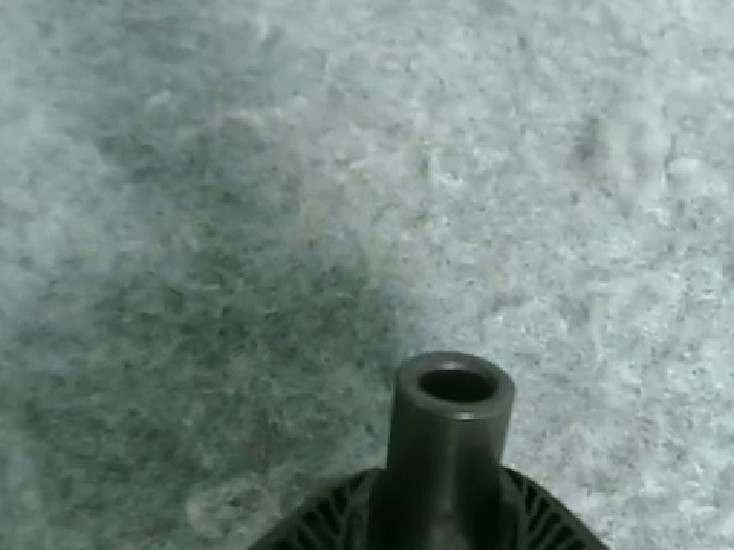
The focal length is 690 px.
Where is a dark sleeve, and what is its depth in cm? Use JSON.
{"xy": [450, 451], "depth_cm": 10.8}
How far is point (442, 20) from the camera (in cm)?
18.0
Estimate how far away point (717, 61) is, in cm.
19.4
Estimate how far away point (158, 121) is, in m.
0.159
